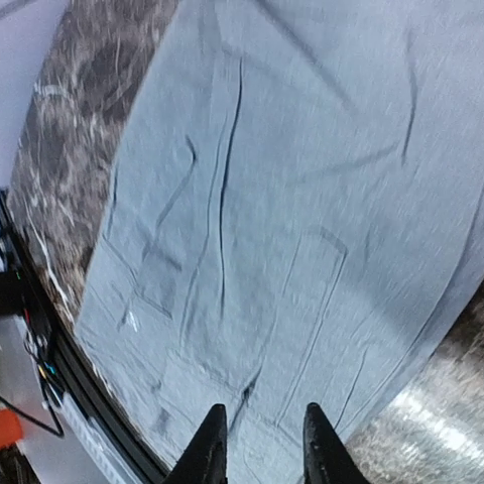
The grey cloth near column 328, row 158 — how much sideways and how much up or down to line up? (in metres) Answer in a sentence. You point straight at the grey cloth after moving 0.028 m right and 0.056 m up.
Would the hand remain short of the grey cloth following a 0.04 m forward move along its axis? yes
